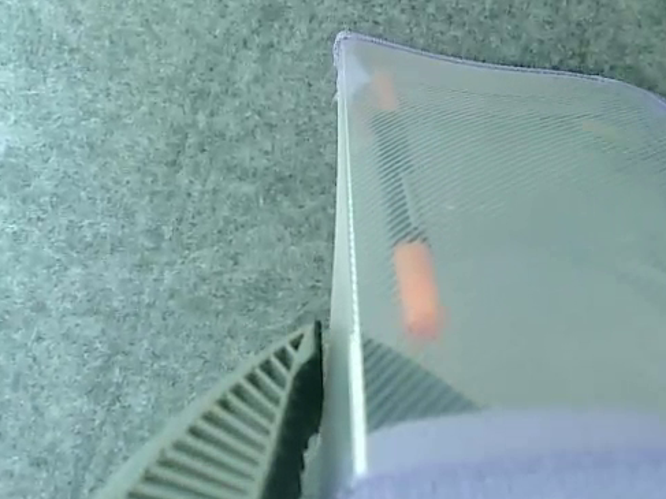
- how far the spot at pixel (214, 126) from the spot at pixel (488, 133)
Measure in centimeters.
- 10cm
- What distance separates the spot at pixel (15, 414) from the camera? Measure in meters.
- 0.26m
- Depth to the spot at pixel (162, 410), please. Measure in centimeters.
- 25cm
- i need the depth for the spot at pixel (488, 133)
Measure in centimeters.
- 20cm
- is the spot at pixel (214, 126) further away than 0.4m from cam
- no
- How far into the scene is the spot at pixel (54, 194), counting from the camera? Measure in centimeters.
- 24cm
